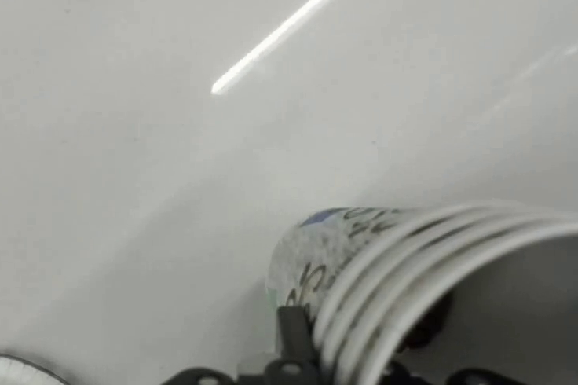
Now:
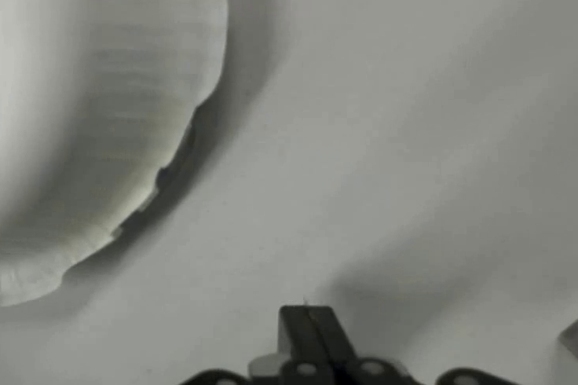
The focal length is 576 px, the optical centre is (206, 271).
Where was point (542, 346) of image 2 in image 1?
out of view
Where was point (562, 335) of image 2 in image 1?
out of view
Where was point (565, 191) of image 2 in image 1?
out of view
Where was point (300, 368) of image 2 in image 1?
on the gripper
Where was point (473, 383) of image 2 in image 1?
on the gripper
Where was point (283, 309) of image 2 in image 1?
on the gripper
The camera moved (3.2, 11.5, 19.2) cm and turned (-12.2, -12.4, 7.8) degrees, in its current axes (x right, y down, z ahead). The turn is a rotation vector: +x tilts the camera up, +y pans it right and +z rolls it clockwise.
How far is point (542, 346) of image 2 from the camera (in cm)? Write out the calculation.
Match in image 1: out of view, so can't triangulate
Estimated depth ≈ 19.4 cm
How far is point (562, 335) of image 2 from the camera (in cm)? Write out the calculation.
Match in image 1: out of view, so can't triangulate
Estimated depth ≈ 19.0 cm
